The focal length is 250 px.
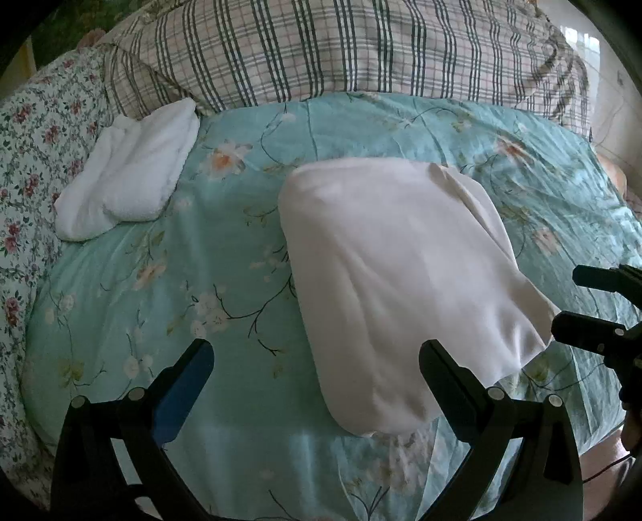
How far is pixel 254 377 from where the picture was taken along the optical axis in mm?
207

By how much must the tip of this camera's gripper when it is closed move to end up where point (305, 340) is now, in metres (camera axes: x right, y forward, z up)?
(-0.009, 0.093, -0.031)

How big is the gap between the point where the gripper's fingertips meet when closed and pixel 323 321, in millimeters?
51

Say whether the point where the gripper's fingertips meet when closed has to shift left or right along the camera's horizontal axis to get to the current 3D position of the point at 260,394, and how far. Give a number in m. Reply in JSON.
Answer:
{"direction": "left", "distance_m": 0.049}

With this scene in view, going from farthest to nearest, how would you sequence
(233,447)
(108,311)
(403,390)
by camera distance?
(108,311)
(233,447)
(403,390)

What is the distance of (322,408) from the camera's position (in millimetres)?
184

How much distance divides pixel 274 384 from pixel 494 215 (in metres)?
0.312

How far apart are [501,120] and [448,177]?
37.6 cm

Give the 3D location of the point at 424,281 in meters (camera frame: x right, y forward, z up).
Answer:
(0.085, 0.183, -0.010)

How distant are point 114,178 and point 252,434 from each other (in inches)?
18.53

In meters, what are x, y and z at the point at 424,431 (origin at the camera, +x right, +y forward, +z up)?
(0.090, 0.160, -0.135)

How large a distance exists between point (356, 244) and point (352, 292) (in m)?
0.043

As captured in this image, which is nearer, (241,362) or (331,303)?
(331,303)

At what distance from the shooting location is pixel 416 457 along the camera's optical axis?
5.82 inches

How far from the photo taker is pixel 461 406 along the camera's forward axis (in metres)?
0.066

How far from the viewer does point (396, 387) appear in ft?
0.463

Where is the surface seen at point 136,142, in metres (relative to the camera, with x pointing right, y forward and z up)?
(-0.383, 0.375, 0.270)

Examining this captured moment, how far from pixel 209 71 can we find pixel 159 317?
0.502 m

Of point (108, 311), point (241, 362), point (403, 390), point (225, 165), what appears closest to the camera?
point (403, 390)

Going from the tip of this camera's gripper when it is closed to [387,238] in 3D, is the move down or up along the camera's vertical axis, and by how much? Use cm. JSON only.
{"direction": "up", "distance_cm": 6.1}

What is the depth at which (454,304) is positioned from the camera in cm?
17.4

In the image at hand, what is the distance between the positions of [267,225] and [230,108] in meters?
0.379

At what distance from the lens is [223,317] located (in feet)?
0.807

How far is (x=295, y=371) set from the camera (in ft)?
0.677

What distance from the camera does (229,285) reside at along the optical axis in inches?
10.55

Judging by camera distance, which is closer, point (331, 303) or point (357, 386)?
point (357, 386)
